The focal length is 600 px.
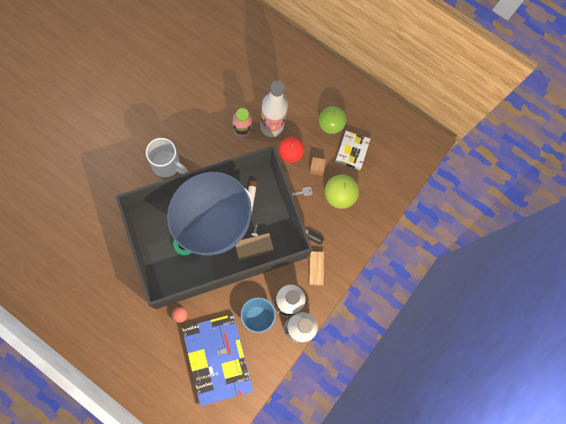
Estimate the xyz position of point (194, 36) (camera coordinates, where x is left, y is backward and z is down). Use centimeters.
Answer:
(23.2, -156.1, -46.3)

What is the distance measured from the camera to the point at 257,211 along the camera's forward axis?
1.462m

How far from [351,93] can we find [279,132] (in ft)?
0.730

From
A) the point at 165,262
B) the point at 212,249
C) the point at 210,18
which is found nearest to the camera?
the point at 212,249

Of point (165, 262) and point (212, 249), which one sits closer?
point (212, 249)

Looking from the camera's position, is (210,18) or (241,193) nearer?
(241,193)

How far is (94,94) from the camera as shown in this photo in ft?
4.936

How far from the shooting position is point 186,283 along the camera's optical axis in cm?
141.0

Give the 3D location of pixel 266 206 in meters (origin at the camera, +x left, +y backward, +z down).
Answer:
(0.041, -1.467, -0.013)

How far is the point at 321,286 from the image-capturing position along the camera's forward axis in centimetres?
143.5

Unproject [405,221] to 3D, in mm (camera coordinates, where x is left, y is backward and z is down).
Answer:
(-493, -2440, 39)

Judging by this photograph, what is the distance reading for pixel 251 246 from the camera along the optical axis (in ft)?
4.602

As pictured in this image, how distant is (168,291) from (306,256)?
1.108 ft

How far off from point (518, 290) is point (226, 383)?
0.675 metres

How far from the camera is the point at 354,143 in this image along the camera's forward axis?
1502 mm

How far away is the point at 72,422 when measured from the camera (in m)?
2.172

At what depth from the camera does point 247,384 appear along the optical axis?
134.5 centimetres

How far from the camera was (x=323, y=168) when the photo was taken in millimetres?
1468

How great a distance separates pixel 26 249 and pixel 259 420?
1.196 m

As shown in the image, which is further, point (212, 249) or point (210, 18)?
point (210, 18)

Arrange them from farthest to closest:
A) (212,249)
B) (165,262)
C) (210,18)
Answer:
(210,18) > (165,262) > (212,249)

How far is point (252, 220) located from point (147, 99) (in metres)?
0.415

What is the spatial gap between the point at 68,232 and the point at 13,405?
1.118 meters
